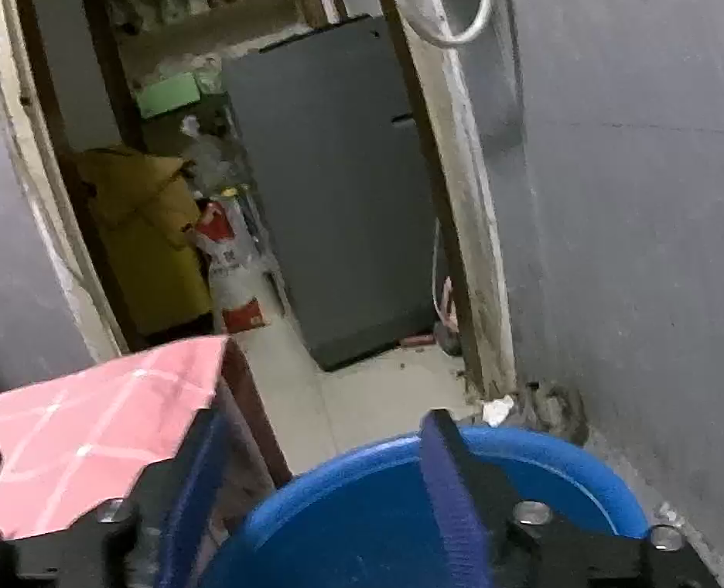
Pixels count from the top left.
Question: Compute the depth of the grey wall @ 707,168 in camera coordinates. Report lengths in m. Just the number. Write "N/A" for anything that's not in the picture.
Answer: 0.414

Question: Quick one: depth of the grey fridge (m)? Just the number. Write "N/A" for anything that's not in the picture.
Answer: 1.124

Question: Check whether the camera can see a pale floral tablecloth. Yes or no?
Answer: no

Question: Depth reading at the blue basin @ 591,477 (m)? Just the number. Write "N/A" for anything that's not in the picture.
Answer: 0.252

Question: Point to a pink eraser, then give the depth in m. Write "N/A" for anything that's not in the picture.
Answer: N/A

Question: For the log: distance between the open doorway @ 196,90 and the point at 692,182 (m)? Just the number. Write "N/A" for anything that's not in the picture.
Answer: 1.718

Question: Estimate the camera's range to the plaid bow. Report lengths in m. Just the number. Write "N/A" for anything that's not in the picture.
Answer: N/A

